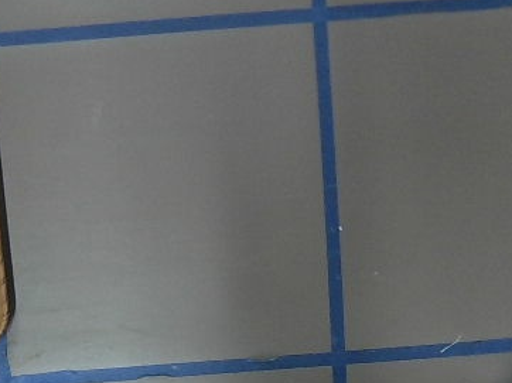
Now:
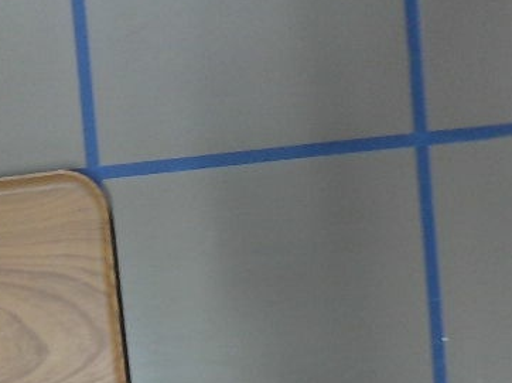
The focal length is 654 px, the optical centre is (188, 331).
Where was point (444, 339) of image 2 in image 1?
[340, 229]
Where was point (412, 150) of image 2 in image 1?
[310, 26]
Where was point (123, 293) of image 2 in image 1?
[4, 171]
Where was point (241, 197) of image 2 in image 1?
[130, 71]
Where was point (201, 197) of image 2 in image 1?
[88, 69]
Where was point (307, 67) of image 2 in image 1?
out of view
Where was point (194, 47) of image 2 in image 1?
out of view
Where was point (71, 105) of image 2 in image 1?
out of view
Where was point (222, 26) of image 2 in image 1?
out of view
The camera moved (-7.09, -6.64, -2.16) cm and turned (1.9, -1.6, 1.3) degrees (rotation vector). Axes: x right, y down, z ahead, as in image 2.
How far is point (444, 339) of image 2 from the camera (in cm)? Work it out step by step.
In image 1: (340, 229)
Lens distortion: small
Corrected for the turn = (340, 229) rotated by (-1.9, 1.6, -1.3) degrees = (356, 247)
Disparity in y = 247 - 339 = -92 px
Pixels from centre = 247 - 331 = -84 px
Depth = (focal length * move down - pixels from centre * move ahead) / disparity = (654 * (-6.64) - (-84) * (-2.16)) / (-92) = (-4342.56 - 181.44) / (-92) = -4524 / (-92) = 49.2 cm
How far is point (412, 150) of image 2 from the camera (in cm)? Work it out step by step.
In image 1: (310, 26)
Lens distortion: small
Corrected for the turn = (310, 26) rotated by (-1.9, 1.6, -1.3) degrees = (320, 48)
Disparity in y = 48 - 150 = -102 px
Pixels from centre = 48 - 331 = -283 px
Depth = (focal length * move down - pixels from centre * move ahead) / disparity = (654 * (-6.64) - (-283) * (-2.16)) / (-102) = (-4342.56 - 611.28) / (-102) = -4953.84 / (-102) = 48.6 cm
